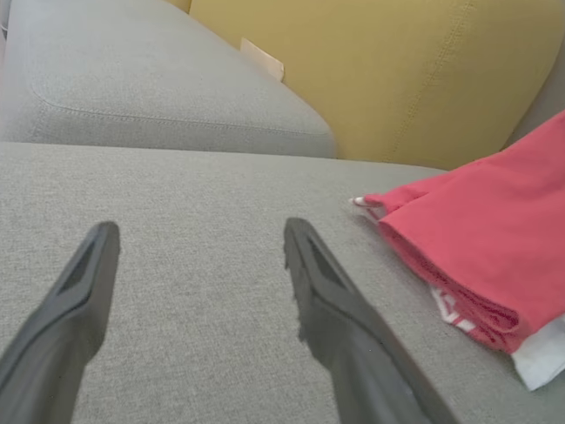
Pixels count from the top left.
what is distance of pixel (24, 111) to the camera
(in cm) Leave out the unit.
53.5
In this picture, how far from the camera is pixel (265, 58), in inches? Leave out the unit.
43.0
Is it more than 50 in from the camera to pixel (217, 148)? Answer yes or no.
No
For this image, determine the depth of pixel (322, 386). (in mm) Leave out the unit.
239
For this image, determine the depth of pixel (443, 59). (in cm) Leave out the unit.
73.6
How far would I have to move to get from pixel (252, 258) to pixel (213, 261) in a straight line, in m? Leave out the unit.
0.031
